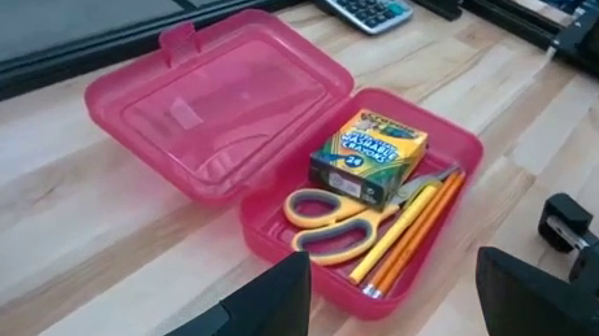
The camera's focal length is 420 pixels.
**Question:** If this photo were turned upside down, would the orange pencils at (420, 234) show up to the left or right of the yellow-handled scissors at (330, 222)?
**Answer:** left

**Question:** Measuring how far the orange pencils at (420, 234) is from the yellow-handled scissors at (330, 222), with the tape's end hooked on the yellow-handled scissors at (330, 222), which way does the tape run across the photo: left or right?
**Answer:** right

